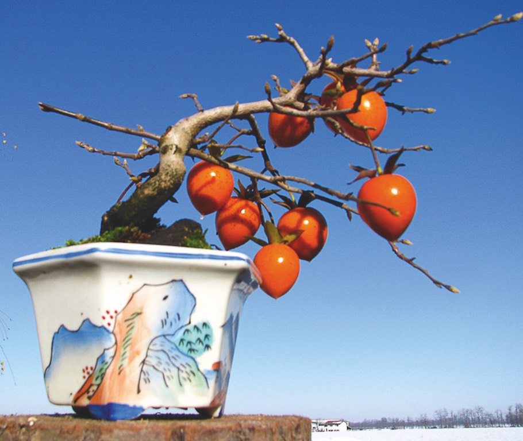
Q: Looking at the ripe orange fruit at <389, 199>, how wide is it? Answer in centimetres.
A: The width across the ripe orange fruit at <389, 199> works out to 3.5 cm.
Q: Tell me the distance between the camera and the pot rim at <131, 252>. Answer in centimetres.
A: The pot rim at <131, 252> appears at a camera distance of 41.2 cm.
Q: I need the length of the pot rim at <131, 252>. Answer in centimetres.
A: The length of the pot rim at <131, 252> is about 12.6 cm.
